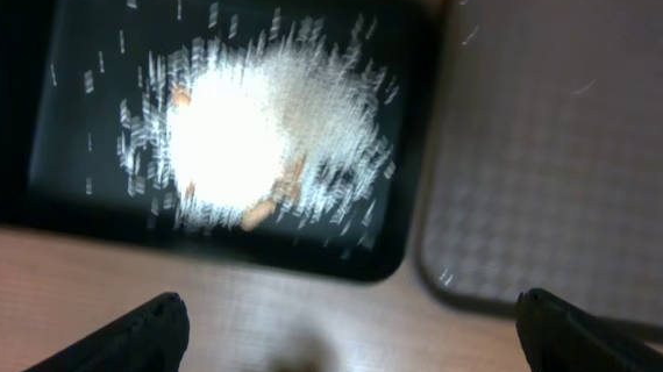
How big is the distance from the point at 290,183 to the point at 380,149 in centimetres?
7.0

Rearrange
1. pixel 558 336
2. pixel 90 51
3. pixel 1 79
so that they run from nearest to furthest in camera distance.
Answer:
1. pixel 558 336
2. pixel 1 79
3. pixel 90 51

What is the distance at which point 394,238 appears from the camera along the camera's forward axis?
0.257 meters

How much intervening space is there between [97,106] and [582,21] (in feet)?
1.188

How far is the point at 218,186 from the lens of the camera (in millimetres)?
269

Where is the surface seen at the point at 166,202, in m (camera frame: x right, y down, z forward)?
(-0.115, 0.012, 0.270)

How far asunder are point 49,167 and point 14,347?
0.415 feet

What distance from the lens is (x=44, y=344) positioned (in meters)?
0.274

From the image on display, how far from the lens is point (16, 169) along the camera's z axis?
0.260 metres

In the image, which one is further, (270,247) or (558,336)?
(270,247)

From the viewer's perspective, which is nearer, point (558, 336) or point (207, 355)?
point (558, 336)

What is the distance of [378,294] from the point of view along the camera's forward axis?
27.7cm

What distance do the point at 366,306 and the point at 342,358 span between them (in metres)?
0.042

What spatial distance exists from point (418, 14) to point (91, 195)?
25.7 centimetres

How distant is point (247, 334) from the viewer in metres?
0.278

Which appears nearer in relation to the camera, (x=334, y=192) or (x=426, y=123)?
(x=426, y=123)

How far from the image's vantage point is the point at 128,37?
10.57 inches

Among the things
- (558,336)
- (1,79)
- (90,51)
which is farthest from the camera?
(90,51)

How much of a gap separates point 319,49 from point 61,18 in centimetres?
18.2

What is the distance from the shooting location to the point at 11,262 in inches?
10.71

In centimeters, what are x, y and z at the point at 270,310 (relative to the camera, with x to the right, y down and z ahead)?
(-4.4, 9.0, 27.8)

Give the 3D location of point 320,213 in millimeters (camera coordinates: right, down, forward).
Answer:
(-7, 19, 273)

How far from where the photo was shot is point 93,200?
270 millimetres
